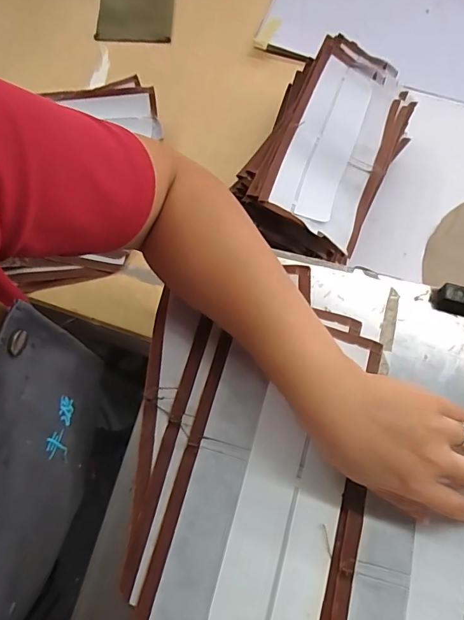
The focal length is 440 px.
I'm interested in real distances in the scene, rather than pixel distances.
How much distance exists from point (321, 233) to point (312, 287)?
0.213 ft

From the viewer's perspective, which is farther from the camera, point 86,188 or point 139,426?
point 139,426

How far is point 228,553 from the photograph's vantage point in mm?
298

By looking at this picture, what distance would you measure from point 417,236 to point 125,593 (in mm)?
458

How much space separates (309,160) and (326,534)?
13.45 inches

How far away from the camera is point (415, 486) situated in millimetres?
274

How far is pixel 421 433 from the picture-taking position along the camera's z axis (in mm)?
271

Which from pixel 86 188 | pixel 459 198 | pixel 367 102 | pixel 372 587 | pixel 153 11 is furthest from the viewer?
pixel 153 11

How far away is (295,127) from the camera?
0.449m

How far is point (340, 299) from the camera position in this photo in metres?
0.360

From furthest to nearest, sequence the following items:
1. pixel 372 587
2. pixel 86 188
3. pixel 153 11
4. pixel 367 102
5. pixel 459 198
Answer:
pixel 153 11 > pixel 459 198 > pixel 367 102 > pixel 372 587 > pixel 86 188

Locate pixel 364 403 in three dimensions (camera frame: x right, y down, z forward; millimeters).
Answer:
(81, 57, 271)

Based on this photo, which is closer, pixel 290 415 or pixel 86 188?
pixel 86 188

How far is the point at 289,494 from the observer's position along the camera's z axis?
0.310 metres

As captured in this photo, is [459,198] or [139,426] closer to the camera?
[139,426]

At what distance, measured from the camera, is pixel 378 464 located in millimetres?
273

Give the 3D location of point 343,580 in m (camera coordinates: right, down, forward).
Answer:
(0.074, 0.179, 0.297)

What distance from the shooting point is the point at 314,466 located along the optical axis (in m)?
0.316

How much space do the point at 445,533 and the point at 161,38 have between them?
685mm

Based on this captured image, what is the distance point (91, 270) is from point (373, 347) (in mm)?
324

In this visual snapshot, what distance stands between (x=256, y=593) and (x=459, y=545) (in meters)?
0.140

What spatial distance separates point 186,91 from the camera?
0.649 meters

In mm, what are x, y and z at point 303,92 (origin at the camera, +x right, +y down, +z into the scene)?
(81, -244, 483)
